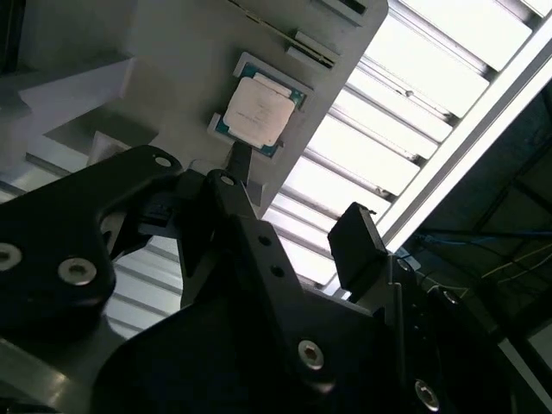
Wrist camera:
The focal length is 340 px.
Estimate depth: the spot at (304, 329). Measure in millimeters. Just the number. 66
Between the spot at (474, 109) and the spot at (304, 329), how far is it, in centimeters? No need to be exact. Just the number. 27
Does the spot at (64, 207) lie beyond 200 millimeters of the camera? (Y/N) N
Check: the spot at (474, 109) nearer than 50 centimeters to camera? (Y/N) Y
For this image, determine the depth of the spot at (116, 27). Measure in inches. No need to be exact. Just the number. 9
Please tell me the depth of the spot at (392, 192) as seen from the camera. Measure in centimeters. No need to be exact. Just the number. 30
